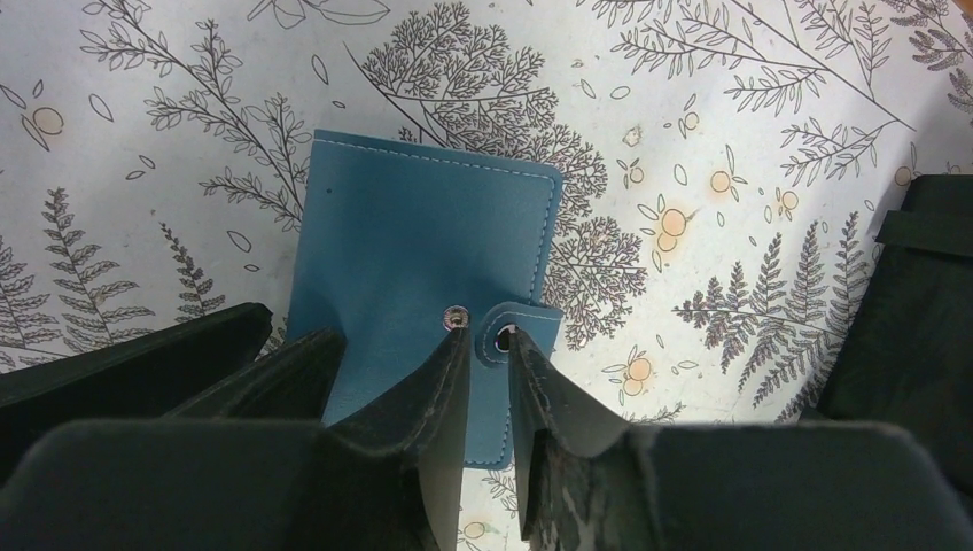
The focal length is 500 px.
[request] From the wrist camera view, how far is the flower-patterned table covering from the fingertips? In centimetres, please. Roughly is fine. Return JSON.
[reply] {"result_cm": 13}
